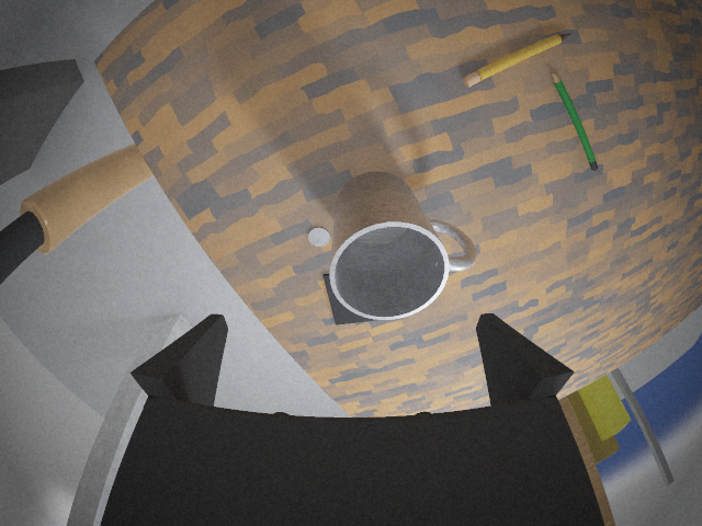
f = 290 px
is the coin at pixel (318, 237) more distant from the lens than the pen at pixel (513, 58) yes
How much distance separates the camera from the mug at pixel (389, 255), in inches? 10.1 in
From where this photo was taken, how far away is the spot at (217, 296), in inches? 51.3 in
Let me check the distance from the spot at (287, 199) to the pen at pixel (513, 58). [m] 0.237 m
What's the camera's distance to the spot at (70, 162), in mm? 860 mm
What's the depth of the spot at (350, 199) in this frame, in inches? 8.1 in
